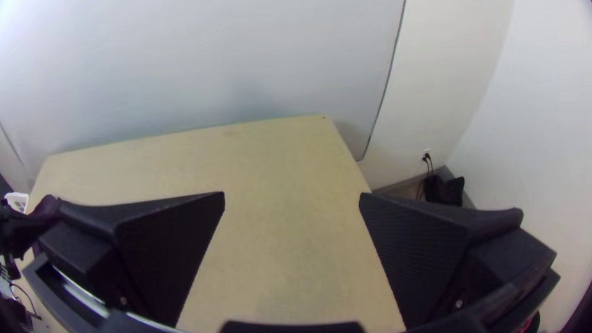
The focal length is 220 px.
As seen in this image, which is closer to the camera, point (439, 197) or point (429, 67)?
point (429, 67)

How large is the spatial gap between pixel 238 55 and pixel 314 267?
551 millimetres

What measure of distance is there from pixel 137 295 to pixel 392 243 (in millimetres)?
91

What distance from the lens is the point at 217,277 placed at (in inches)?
13.79

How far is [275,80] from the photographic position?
0.625m

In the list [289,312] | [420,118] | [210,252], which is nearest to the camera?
[289,312]

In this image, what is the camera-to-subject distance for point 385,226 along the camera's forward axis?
84mm

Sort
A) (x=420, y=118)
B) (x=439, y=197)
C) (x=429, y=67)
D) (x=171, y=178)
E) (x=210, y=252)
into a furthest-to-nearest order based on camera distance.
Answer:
(x=439, y=197), (x=420, y=118), (x=429, y=67), (x=171, y=178), (x=210, y=252)

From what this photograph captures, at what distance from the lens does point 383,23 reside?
554 millimetres

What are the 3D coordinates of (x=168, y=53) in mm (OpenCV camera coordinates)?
(-346, -294, 459)

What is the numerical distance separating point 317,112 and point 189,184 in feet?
1.633

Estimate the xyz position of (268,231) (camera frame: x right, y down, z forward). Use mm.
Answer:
(-54, 130, 422)

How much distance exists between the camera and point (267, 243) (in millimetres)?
405

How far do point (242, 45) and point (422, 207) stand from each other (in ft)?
1.944

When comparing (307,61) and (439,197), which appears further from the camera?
(439,197)

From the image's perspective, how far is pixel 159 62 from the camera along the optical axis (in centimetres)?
46.7

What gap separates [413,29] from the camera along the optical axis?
1.909ft

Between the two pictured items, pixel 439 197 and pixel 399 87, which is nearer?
pixel 399 87

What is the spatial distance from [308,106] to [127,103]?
0.613m

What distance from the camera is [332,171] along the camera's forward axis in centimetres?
52.6

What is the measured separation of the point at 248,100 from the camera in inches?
25.56

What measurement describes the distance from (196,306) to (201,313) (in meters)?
0.016

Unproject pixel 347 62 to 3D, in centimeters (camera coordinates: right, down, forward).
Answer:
(16.9, -33.3, 64.1)
